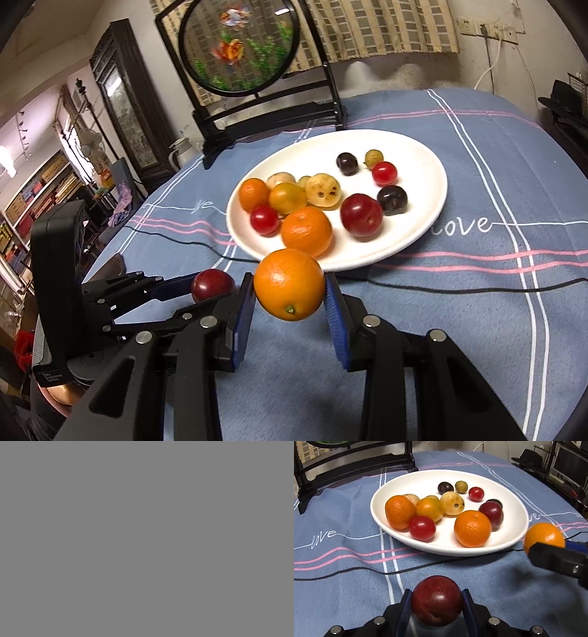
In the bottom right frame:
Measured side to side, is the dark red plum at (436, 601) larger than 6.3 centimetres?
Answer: Nope
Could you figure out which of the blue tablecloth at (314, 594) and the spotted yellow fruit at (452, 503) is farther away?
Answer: spotted yellow fruit
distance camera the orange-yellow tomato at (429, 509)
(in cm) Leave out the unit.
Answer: 18.6
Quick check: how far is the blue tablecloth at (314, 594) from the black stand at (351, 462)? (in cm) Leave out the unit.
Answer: 37.2
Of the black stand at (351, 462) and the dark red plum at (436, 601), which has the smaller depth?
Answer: dark red plum
